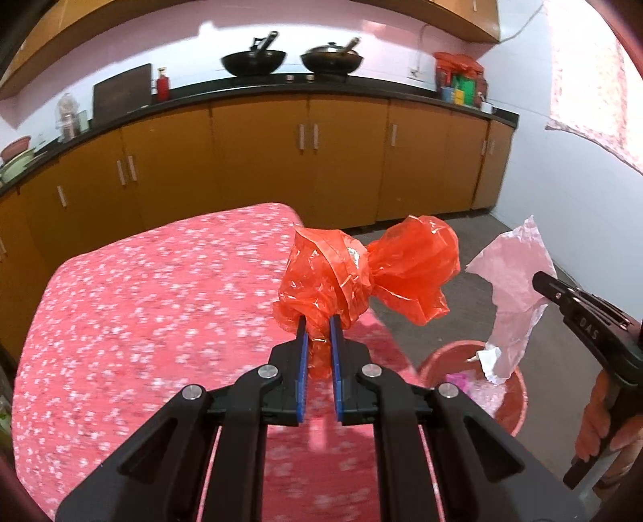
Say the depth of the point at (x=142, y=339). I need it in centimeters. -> Looks like 21.7cm.
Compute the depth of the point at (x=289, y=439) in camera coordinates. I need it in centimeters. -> It's 15.6cm away.
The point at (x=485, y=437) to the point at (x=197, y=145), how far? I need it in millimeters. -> I get 1024mm.
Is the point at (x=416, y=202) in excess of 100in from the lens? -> no
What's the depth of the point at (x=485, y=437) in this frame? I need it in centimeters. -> The camera is 4.2cm from the point at (x=485, y=437).
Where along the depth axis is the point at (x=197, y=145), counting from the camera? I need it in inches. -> Looks like 30.9in.
